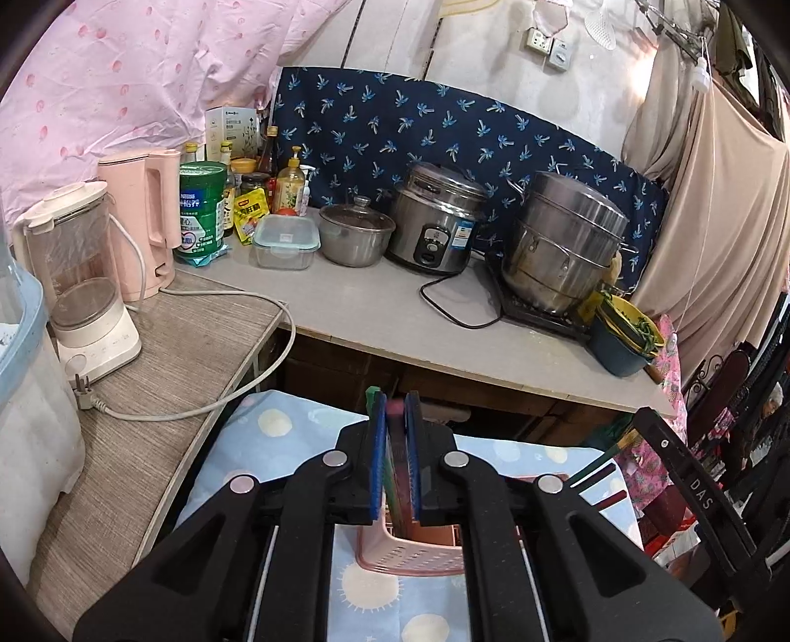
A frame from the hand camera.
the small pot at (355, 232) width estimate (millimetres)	173
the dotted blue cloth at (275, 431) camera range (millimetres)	364
